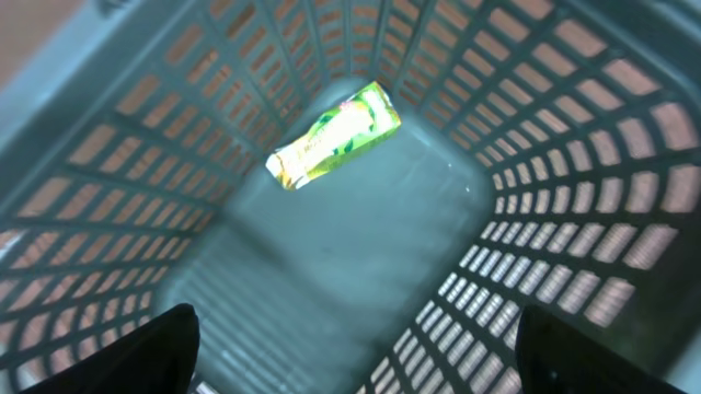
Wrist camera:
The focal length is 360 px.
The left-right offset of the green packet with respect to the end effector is 0.4 cm to the right.
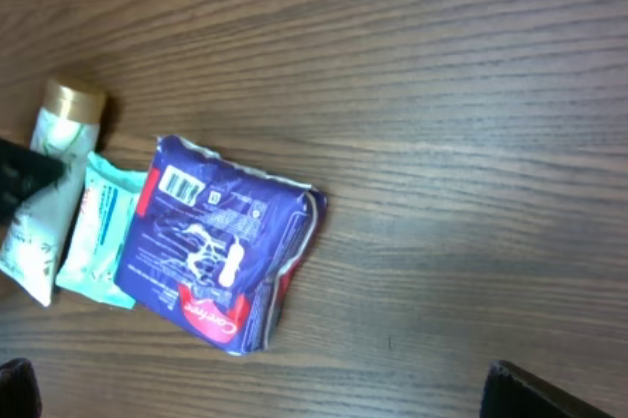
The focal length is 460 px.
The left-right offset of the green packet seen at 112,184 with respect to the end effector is 12.6 cm to the left.
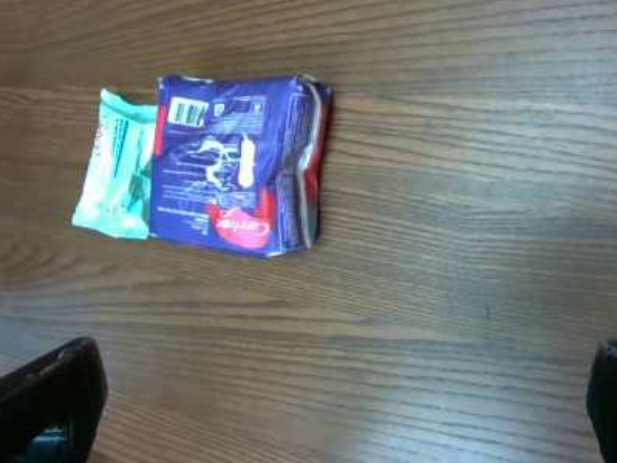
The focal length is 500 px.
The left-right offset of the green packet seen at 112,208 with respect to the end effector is 19.9 cm to the left.
